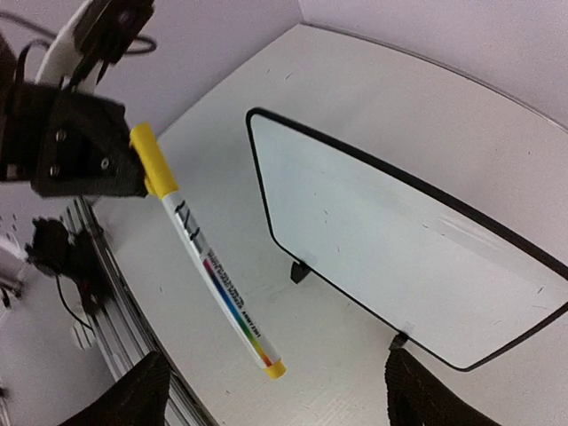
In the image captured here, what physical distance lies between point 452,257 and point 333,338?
0.211m

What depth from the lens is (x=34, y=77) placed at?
0.408m

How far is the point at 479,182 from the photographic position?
378 millimetres

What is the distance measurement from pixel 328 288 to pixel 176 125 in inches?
19.69

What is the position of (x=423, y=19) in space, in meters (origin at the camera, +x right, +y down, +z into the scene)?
(0.290, -0.385, 0.473)

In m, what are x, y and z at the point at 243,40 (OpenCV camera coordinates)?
(-0.084, -0.431, 0.676)

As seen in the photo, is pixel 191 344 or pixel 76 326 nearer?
pixel 191 344

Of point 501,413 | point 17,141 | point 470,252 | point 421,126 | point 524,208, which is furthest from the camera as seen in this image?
point 421,126

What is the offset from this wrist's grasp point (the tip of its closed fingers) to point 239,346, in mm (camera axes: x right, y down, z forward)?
(-54, 127, 289)

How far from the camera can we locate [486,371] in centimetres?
27.0

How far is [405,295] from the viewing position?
0.870ft

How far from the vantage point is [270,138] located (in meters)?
0.260

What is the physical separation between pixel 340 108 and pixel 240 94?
0.232 meters

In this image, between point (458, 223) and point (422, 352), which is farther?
point (422, 352)

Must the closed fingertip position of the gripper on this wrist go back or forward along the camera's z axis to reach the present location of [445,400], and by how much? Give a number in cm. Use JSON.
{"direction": "back", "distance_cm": 4.0}

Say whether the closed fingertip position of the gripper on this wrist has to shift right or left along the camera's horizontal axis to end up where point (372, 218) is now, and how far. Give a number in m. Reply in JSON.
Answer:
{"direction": "right", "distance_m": 0.072}

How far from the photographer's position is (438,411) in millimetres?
51

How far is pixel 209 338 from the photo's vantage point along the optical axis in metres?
0.400

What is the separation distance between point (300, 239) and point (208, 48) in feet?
1.751

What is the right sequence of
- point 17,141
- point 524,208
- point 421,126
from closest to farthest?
point 17,141 → point 524,208 → point 421,126

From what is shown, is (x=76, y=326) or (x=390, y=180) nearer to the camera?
(x=390, y=180)

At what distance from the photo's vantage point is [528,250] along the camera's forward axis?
0.451 feet

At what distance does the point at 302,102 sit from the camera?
0.559m

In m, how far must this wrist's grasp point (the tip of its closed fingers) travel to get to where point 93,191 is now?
0.131

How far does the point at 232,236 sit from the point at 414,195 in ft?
1.072

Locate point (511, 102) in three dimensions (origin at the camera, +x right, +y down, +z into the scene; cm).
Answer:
(42.5, -20.1, 41.6)

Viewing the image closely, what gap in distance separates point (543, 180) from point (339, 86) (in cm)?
40.5
